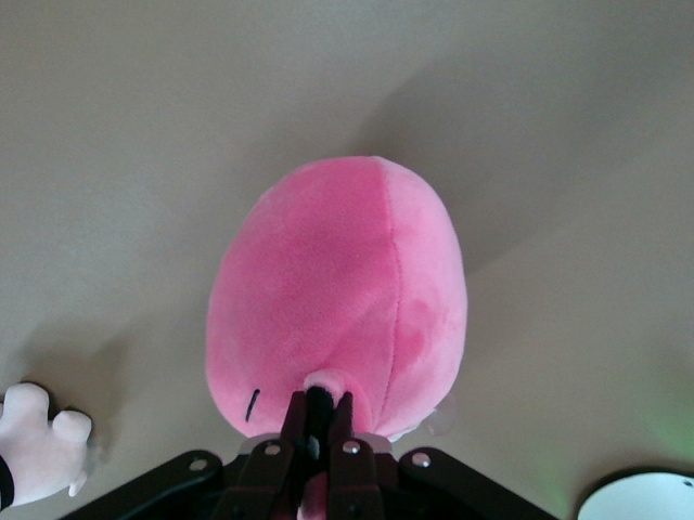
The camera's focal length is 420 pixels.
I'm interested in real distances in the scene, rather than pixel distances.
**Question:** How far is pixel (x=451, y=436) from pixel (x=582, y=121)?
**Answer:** Around 34.5 cm

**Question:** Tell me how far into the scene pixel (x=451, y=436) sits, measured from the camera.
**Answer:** Around 46.9 cm

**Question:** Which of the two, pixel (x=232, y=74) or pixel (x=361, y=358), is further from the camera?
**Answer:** Pixel (x=232, y=74)

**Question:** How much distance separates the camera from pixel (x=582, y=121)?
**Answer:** Around 31.6 cm

